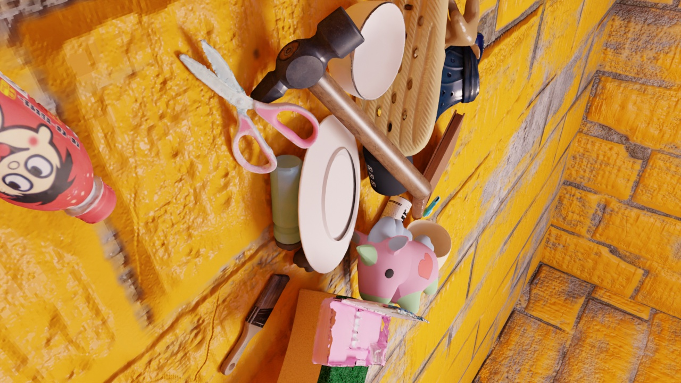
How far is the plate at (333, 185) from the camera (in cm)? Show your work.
Opposite edges: (332, 115), (323, 274)
True size across the view ≈ 21.0 cm
Apparent size = √((332 - 323)² + (274 - 115)²) = 159 px
Focal length ≈ 490 px
Depth = focal length × true size / apparent size = 490 × 21.0 / 159 = 64.7 cm
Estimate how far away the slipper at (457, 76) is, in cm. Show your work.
Opposite edges: (480, 33), (436, 118)
True size across the view ≈ 16.1 cm
Apparent size = √((480 - 436)² + (118 - 33)²) = 96 px
Depth = focal length × true size / apparent size = 490 × 16.1 / 96 = 82.2 cm
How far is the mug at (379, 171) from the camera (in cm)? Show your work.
Opposite edges: (363, 147), (406, 191)
True size across the view ≈ 9.6 cm
Apparent size = √((406 - 363)² + (191 - 147)²) = 62 px
Depth = focal length × true size / apparent size = 490 × 9.6 / 62 = 75.9 cm
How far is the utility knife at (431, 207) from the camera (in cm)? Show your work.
Opposite edges: (439, 196), (422, 217)
True size across the view ≈ 5.6 cm
Apparent size = √((439 - 422)² + (217 - 196)²) = 27 px
Depth = focal length × true size / apparent size = 490 × 5.6 / 27 = 101.6 cm
